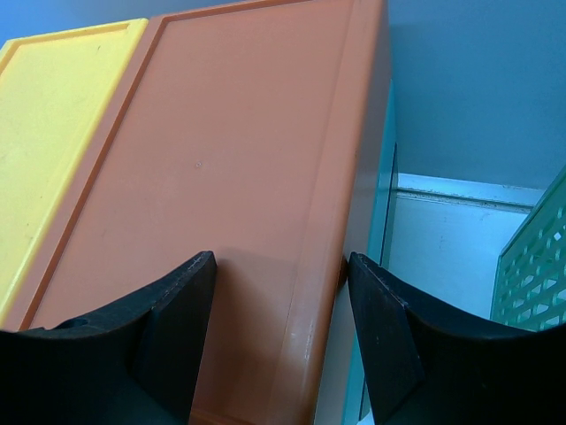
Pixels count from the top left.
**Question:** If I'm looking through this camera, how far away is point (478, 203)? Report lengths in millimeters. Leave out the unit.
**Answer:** 360

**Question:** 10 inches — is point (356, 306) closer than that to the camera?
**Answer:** yes

